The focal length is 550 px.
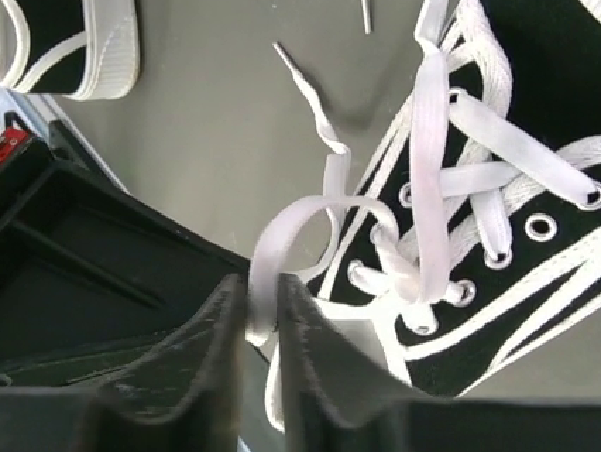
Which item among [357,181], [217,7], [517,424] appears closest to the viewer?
[517,424]

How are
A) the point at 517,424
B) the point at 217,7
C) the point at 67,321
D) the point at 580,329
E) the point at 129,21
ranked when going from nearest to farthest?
1. the point at 517,424
2. the point at 67,321
3. the point at 580,329
4. the point at 217,7
5. the point at 129,21

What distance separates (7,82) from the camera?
1.102 feet

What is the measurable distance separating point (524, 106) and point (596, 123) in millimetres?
18

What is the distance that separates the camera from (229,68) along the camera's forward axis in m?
0.312

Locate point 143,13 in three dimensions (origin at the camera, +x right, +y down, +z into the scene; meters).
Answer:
(-0.103, -0.139, 0.353)

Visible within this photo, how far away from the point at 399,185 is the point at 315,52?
11.5 cm

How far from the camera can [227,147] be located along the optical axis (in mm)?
345

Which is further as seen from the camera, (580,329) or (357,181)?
(357,181)

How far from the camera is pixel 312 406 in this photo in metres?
0.069

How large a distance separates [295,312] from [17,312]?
0.086 m

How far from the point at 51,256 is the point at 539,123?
0.465 feet

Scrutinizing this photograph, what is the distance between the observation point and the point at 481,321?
173 mm

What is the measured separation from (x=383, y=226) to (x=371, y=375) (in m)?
0.091

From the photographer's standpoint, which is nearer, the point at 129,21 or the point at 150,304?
the point at 150,304

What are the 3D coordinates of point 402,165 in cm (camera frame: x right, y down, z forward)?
(3.2, -1.9, 17.4)

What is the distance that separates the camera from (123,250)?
16.2 cm

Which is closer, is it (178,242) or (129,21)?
(178,242)

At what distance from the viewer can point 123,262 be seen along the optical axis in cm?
16.0

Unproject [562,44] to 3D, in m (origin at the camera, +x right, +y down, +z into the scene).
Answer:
(0.069, -0.048, 0.146)

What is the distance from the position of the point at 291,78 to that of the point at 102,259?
0.156 meters

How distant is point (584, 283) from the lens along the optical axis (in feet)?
0.533

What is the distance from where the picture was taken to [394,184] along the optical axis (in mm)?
176
